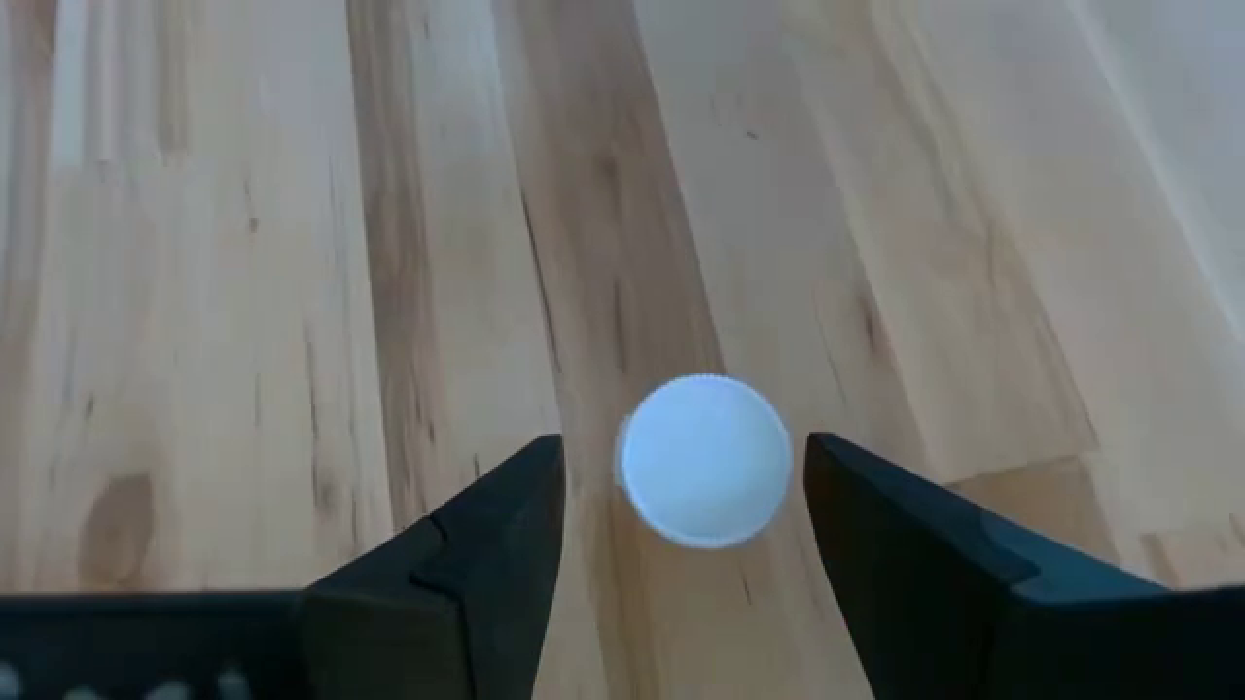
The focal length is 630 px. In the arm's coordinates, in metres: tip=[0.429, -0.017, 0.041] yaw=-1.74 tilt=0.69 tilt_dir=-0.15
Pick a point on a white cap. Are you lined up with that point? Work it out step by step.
White cap: at (705, 461)
Spot straight below the gripper: (695, 460)
Error right in the picture ≈ 0.001 m
Error up in the picture ≈ -0.002 m
Picture right, in the arm's axes = (cos(yaw), sin(yaw)) = (cos(-1.74), sin(-1.74)) = (-0.168, -0.986)
Picture up, in the arm's axes = (-sin(yaw), cos(yaw)) = (0.986, -0.168)
Move = error right · picture right + error up · picture up = 0.001 · (-0.168, -0.986) + (-0.002) · (0.986, -0.168) = (-0.002, -0.001) m
Goal = tip + move = (0.429, -0.017) + (-0.002, -0.001) = (0.427, -0.018) m
Length of the move = √((-0.002)² + (-0.001)²) = 0.002 m
Lined up (within 0.02 m)? 0.002 < 0.02, so yes
